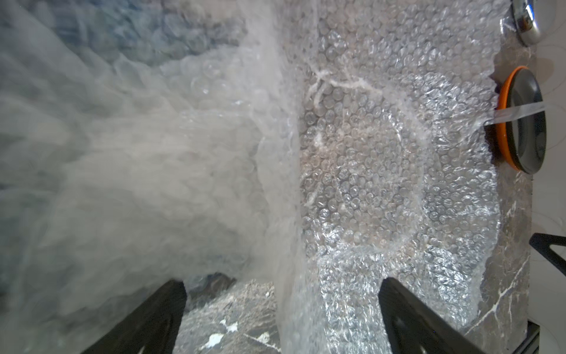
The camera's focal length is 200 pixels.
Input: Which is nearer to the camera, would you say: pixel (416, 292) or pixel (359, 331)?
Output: Pixel (359, 331).
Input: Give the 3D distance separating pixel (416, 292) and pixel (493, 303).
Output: About 22.7 centimetres.
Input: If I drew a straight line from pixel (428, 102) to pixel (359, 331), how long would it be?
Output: About 23.1 centimetres.
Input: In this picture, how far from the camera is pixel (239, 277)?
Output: About 13.2 centimetres.
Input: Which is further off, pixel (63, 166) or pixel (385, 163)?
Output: Pixel (385, 163).
